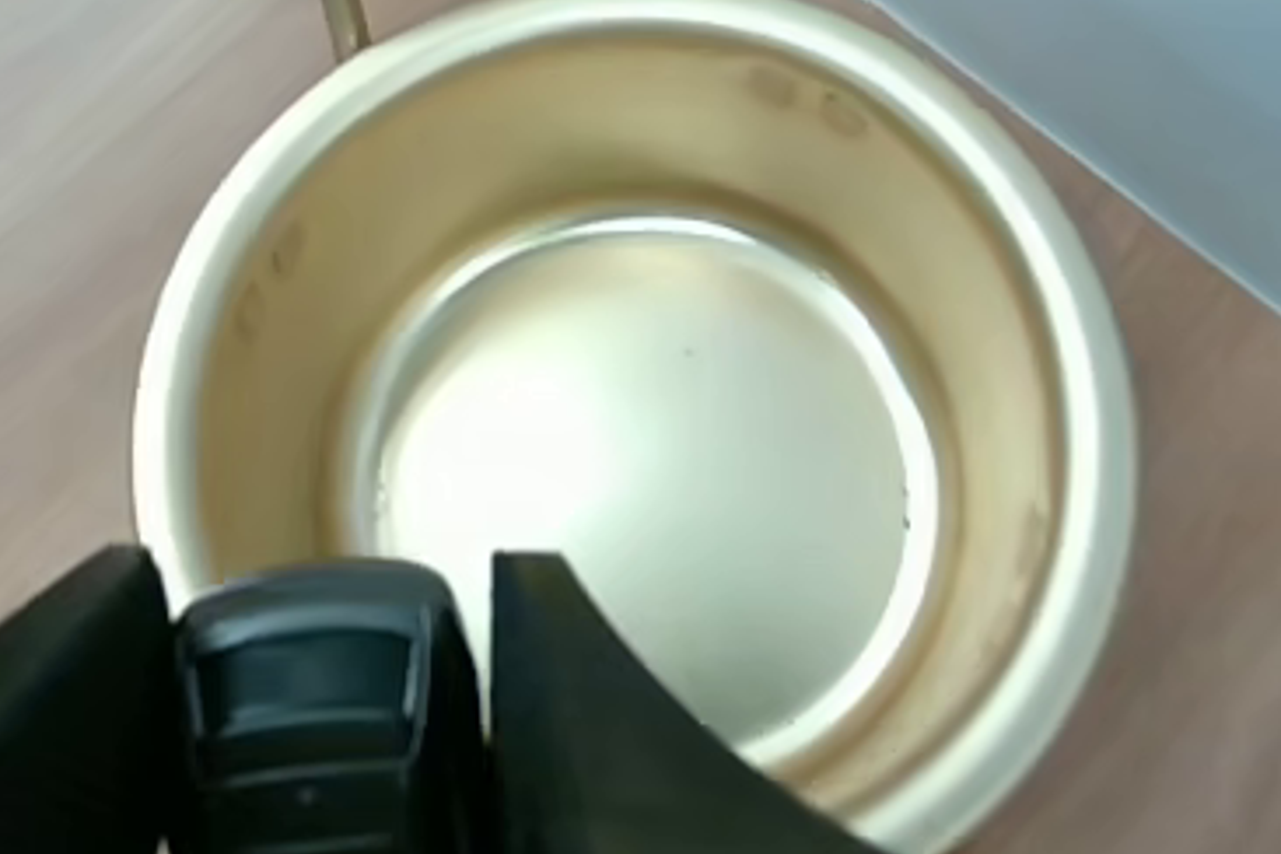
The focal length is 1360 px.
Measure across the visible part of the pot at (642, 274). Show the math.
Real size ≈ 16.2 cm
Opposite edges: (229, 179), (1131, 492)
Apparent size = √((1131 − 229)² + (492 − 179)²) = 955 px
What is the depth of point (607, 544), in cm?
28.0
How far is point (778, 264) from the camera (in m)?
0.293
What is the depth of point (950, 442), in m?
0.269
